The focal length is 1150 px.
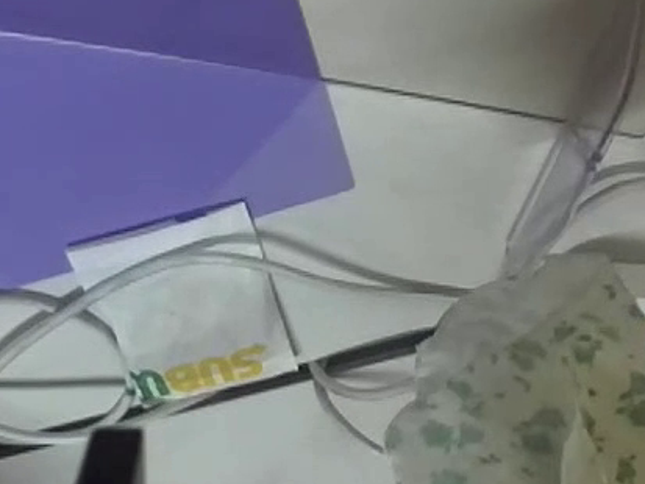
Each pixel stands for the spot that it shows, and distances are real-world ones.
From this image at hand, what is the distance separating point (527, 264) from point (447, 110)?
0.13m

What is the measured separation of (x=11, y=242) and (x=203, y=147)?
14.6 centimetres

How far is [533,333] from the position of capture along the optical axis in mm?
555

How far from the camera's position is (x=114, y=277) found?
0.77m

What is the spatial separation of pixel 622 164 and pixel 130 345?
0.35 metres

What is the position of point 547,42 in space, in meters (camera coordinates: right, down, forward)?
(0.132, -0.117, 0.708)

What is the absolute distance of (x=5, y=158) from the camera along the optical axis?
0.71 meters

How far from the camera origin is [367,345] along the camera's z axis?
0.84 metres

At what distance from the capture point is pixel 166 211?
749 millimetres

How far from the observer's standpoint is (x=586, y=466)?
1.345 ft

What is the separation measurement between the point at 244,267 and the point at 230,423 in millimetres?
162

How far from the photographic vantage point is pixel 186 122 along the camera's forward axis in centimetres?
71.0

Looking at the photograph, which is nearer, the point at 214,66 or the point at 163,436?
the point at 214,66

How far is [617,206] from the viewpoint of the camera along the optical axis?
0.78 m

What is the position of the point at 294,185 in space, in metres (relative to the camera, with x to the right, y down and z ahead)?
(-0.019, -0.036, 0.749)

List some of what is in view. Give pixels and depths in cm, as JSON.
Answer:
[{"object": "cloth", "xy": [644, 453], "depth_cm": 44.3}]

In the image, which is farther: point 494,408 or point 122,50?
point 122,50

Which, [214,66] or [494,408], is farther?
[214,66]
